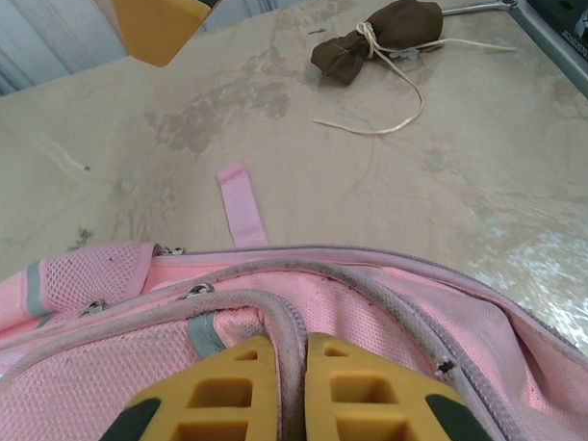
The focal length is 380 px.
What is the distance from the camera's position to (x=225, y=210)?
31.2cm

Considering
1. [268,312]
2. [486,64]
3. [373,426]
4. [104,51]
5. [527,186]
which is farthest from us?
[104,51]

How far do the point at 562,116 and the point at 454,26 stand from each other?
15.5 cm

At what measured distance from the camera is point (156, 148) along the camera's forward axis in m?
0.39

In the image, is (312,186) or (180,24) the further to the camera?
(312,186)

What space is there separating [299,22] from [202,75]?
135 millimetres

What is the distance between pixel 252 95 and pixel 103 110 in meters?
0.20

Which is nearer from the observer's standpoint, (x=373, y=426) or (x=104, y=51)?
(x=373, y=426)

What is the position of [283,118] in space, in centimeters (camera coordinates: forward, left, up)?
(36.1, 1.0, 9.7)

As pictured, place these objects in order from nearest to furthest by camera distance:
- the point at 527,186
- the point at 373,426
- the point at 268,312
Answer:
the point at 373,426
the point at 268,312
the point at 527,186

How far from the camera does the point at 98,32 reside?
52.8cm

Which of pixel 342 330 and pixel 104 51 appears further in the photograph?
pixel 104 51

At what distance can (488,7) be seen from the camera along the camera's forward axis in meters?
0.38

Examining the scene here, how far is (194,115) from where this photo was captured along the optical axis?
40.1 centimetres

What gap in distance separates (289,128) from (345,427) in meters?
0.31

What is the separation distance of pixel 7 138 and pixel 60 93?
9.0 cm

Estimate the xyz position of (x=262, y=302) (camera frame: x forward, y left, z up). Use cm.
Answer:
(9.9, 0.8, -2.1)

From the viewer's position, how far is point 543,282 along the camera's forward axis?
21.9cm

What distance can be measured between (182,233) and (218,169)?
0.227 feet

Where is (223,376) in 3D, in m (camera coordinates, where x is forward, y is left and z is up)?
(0.072, 0.013, -0.030)

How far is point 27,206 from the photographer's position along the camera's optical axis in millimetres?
388

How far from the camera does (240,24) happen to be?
49.1 cm

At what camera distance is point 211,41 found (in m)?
0.48
